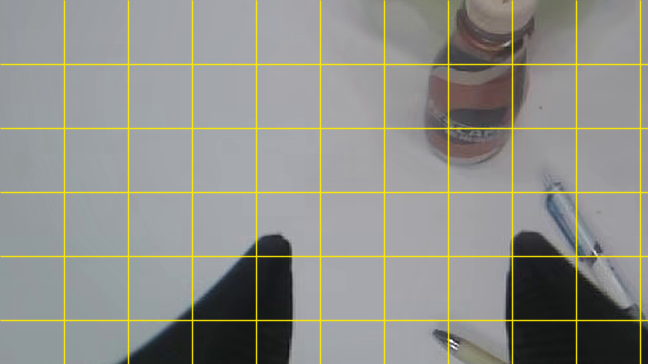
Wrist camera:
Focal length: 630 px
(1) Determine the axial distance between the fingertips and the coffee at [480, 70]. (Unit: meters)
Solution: Approximately 0.198 m
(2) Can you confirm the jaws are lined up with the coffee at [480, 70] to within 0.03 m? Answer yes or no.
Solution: No
